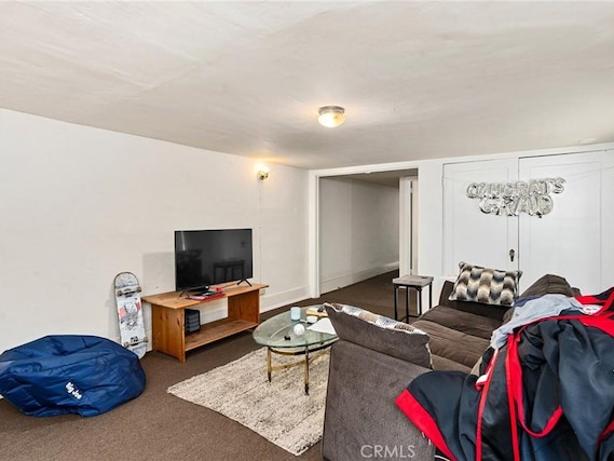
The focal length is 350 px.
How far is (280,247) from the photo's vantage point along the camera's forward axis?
18.0 ft

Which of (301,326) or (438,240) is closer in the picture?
(301,326)

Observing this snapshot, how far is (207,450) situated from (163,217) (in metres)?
2.48

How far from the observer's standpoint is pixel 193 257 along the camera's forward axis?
3.63 metres

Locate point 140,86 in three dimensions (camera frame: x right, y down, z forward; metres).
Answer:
(-1.06, -0.91, 2.20)

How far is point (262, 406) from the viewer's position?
101 inches

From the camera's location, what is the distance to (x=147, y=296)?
3.67 metres

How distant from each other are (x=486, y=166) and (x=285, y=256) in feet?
10.0

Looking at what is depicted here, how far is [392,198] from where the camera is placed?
29.8 feet

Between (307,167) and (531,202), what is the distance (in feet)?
10.2

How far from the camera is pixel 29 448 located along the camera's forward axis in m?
2.09

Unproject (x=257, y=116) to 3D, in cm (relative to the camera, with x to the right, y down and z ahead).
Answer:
(-41, -93, 284)

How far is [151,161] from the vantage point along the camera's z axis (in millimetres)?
3685

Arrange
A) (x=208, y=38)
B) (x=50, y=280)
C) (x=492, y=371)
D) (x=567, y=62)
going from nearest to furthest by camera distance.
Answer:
(x=492, y=371)
(x=208, y=38)
(x=567, y=62)
(x=50, y=280)

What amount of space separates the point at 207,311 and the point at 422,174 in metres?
3.44

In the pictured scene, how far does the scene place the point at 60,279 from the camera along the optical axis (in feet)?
9.80

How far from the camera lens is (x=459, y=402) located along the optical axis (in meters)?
1.40

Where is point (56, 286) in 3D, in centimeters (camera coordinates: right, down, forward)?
(-216, 48, 296)

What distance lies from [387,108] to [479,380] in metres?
1.99

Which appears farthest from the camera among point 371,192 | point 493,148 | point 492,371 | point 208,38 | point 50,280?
point 371,192

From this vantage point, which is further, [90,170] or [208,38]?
[90,170]

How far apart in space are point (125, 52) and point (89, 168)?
1846mm

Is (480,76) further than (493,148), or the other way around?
(493,148)
